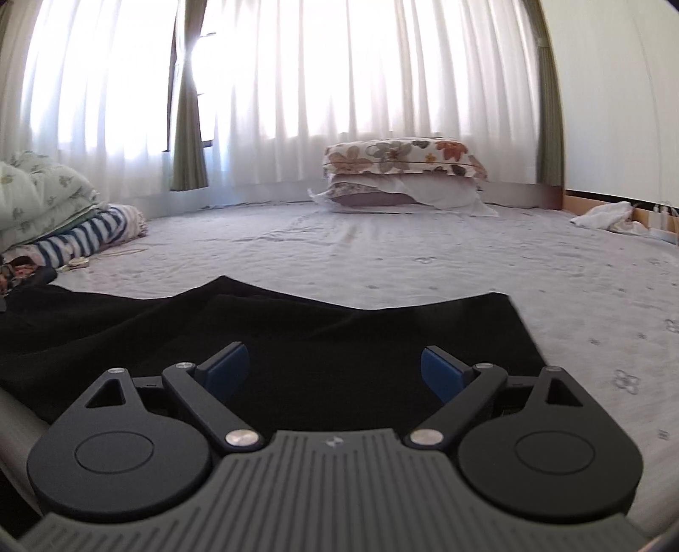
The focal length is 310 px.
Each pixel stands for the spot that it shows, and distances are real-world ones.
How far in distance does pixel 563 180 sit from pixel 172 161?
2.356 m

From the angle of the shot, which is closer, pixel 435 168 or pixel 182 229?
pixel 182 229

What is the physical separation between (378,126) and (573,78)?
47.57 inches

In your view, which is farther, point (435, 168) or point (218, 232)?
point (435, 168)

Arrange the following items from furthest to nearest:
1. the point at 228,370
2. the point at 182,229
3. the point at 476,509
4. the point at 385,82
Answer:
the point at 385,82, the point at 182,229, the point at 228,370, the point at 476,509

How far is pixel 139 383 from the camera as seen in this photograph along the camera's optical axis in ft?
0.257

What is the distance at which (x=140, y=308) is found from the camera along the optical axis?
0.317 metres

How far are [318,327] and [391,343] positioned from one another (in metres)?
0.076

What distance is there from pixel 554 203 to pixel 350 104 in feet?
4.492

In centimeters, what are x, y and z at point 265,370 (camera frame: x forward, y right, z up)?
(24.0, -5.8, -8.1)

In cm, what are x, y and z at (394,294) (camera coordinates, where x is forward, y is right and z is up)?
(41.4, 7.6, -3.3)

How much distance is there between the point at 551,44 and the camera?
120.5 cm

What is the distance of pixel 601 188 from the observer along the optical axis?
1088mm

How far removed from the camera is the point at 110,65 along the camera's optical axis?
3.559ft

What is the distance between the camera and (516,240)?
72.7cm

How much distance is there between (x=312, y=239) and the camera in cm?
78.0

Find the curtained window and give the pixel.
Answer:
(339, 64)

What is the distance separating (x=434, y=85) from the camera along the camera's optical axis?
1.570 metres
